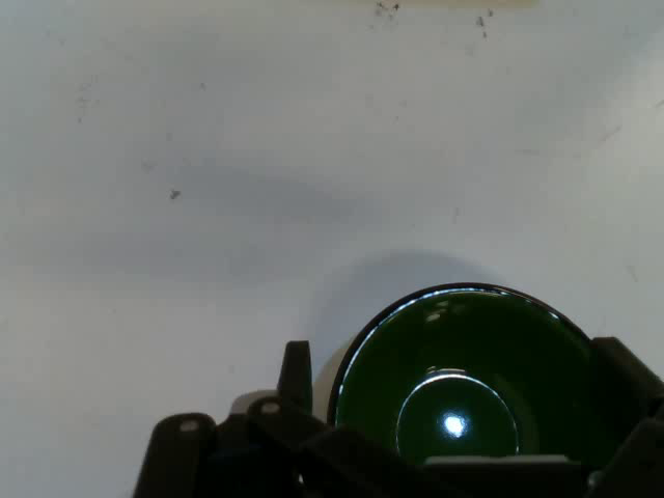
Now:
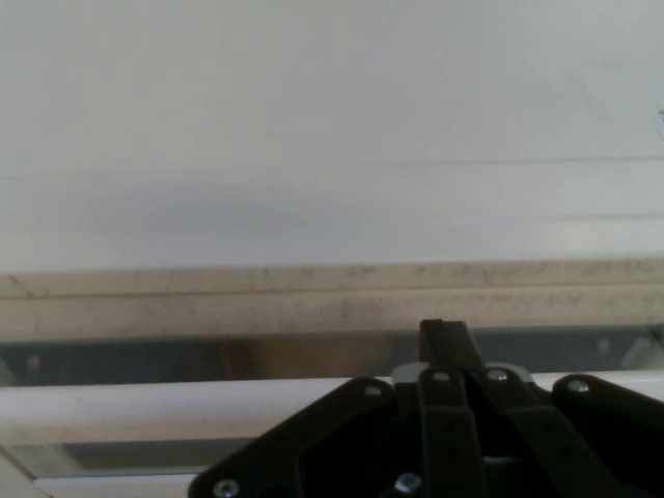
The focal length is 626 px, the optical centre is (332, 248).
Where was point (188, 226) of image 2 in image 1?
out of view
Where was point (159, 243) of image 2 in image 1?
out of view
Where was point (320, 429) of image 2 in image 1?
on the gripper
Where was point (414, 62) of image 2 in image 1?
out of view
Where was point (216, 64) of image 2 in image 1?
out of view
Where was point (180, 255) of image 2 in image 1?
out of view
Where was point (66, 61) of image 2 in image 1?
out of view
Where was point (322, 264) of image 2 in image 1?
out of view
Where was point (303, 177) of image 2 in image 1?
out of view
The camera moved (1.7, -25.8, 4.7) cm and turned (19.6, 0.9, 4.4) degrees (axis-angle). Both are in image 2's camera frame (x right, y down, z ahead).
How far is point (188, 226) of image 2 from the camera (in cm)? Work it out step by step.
Match in image 1: out of view, so can't triangulate
Estimated depth ≈ 25.5 cm
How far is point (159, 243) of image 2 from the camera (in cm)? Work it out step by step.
Match in image 1: out of view, so can't triangulate
Estimated depth ≈ 24.9 cm
